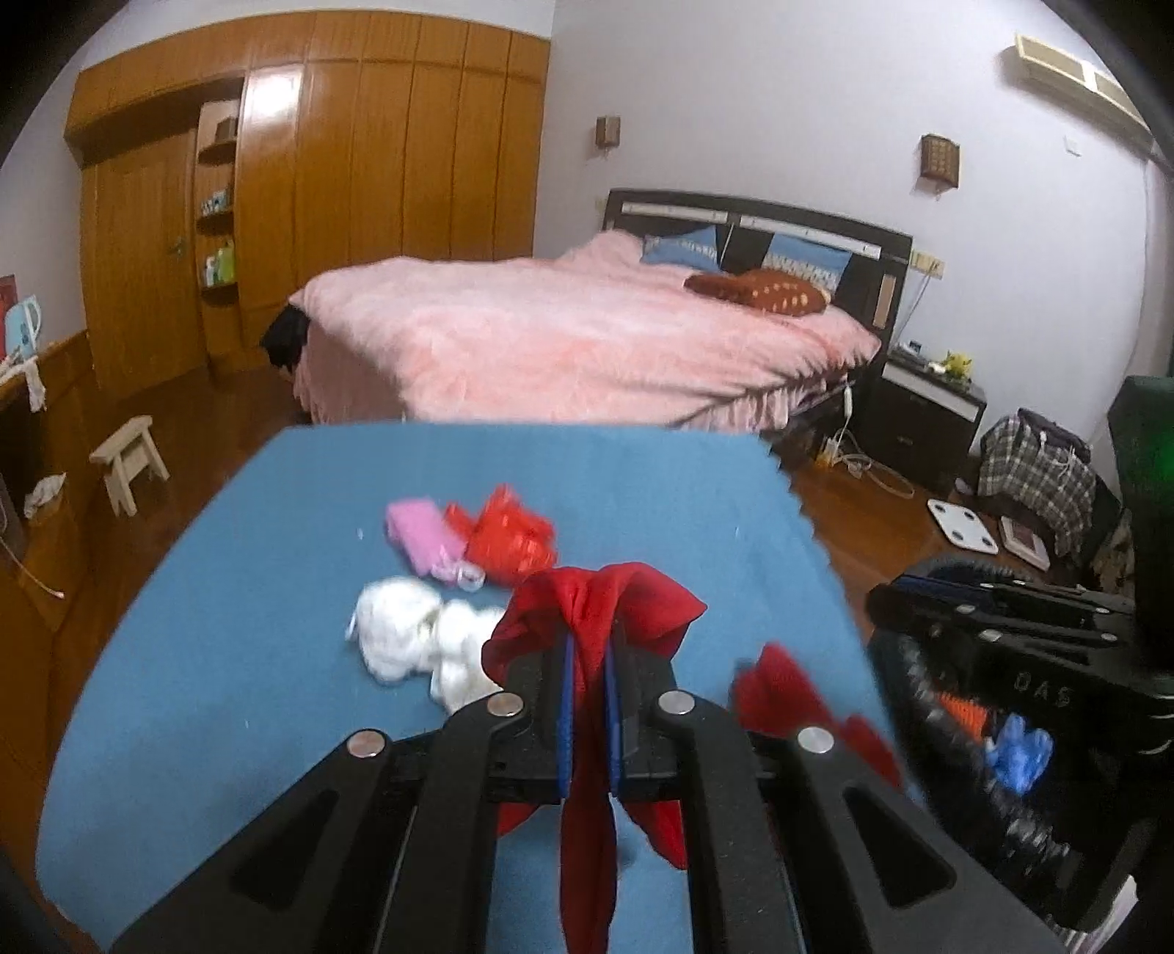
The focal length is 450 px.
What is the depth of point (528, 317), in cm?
74.9
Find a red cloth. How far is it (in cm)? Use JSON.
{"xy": [511, 541], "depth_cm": 28.1}
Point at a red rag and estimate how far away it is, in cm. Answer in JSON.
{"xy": [654, 610], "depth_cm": 12.2}
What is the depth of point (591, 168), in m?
2.546
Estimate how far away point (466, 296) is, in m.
1.004
